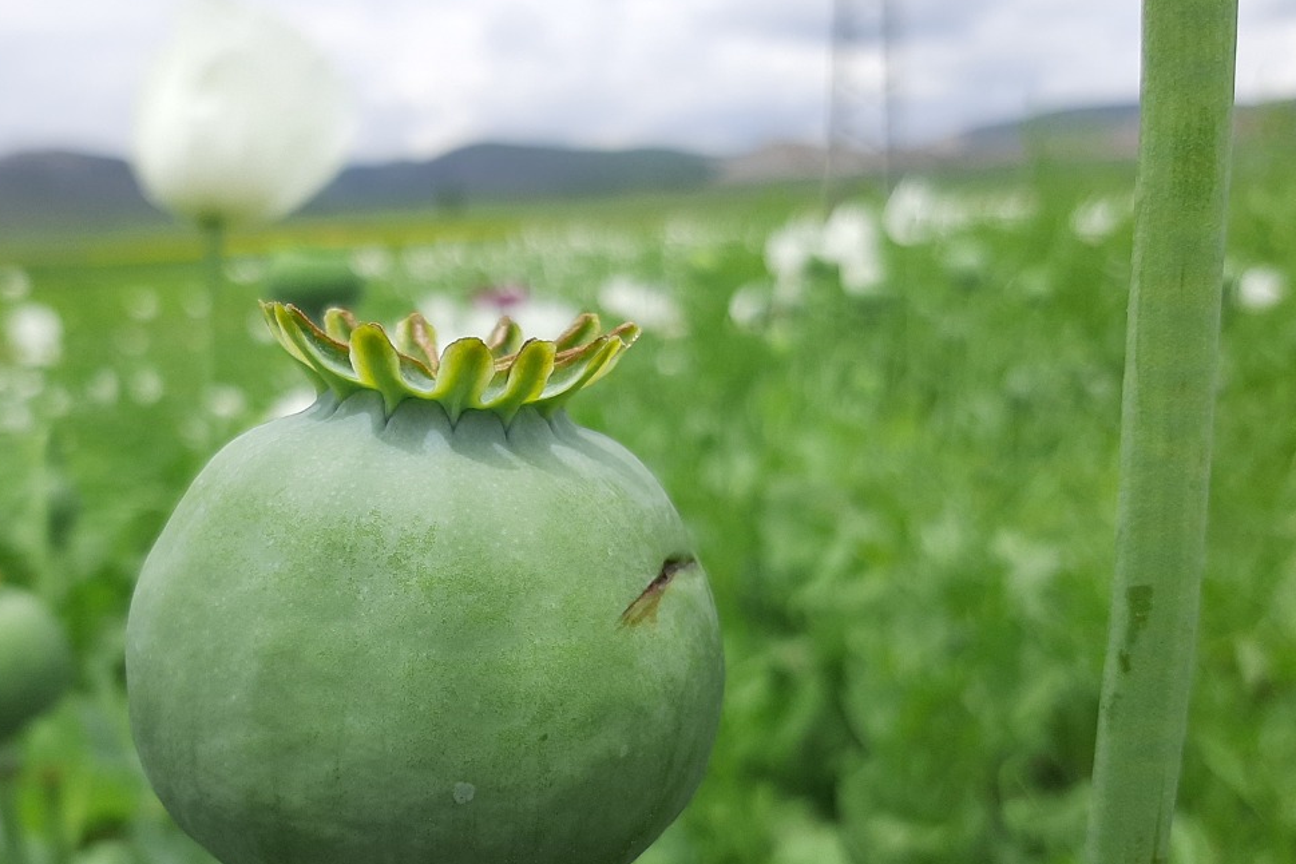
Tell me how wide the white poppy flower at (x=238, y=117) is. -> 6 cm.
